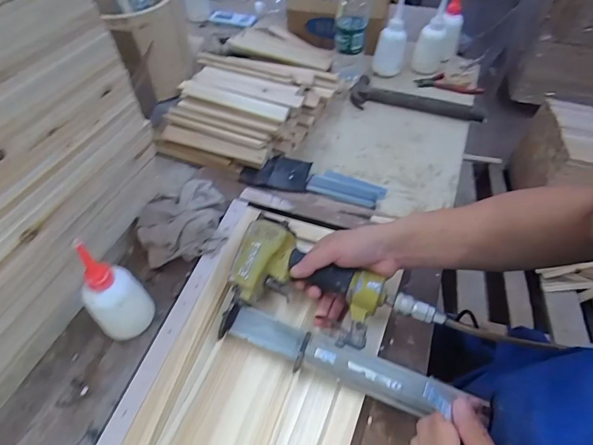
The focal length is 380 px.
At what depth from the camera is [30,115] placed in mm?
382

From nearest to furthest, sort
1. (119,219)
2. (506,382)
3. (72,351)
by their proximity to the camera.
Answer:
(506,382) → (72,351) → (119,219)

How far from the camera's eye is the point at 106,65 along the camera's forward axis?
17.46 inches

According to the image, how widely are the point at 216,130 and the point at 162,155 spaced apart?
4.67 inches

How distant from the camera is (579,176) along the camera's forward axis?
1.121m

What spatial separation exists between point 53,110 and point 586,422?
1.829 feet

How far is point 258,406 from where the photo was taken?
1.399 ft

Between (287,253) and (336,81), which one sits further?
(336,81)

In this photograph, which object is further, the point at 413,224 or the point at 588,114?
the point at 588,114

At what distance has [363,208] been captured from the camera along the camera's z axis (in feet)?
2.028

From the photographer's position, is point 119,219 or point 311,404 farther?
point 119,219

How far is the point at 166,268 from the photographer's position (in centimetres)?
54.7

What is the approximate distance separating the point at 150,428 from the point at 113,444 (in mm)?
37

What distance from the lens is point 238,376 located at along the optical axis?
441 millimetres

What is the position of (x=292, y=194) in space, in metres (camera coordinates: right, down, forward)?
(-0.008, -0.047, 0.638)

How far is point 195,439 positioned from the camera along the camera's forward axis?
1.328ft

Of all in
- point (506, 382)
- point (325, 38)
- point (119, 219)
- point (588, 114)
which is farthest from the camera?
point (588, 114)

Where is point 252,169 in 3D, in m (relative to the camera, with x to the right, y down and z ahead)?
(-0.079, -0.094, 0.665)

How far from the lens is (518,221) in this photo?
43.3cm

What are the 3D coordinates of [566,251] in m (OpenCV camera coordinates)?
(0.300, 0.032, 0.422)

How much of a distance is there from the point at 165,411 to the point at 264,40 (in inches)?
29.68

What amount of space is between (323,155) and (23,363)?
55.5 cm

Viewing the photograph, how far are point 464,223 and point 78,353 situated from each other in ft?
1.649
